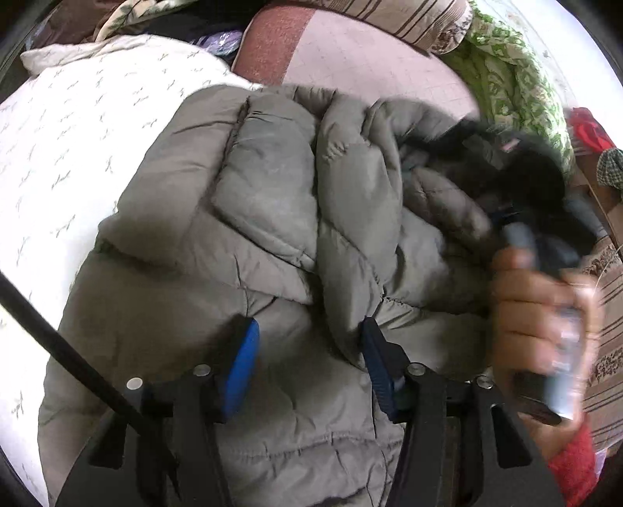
the jacket seen at (272, 233) depth estimate (millimeters) = 123
greater camera distance (the surface at (325, 419), the surface at (480, 298)) = surface at (480, 298)
range to the surface at (132, 219) (millimeters) = 105
the surface at (416, 155) distance to camera (millimeters) = 158
